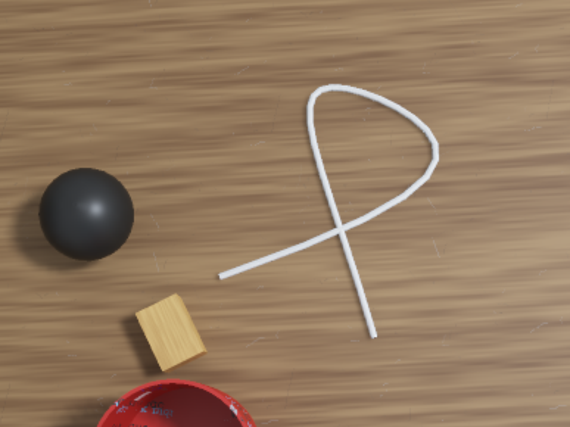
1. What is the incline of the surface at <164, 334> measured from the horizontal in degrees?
0
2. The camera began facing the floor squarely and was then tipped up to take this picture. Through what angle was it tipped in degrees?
12
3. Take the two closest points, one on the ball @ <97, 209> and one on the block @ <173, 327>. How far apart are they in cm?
4.1
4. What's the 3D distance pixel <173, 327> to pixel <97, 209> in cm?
8.8
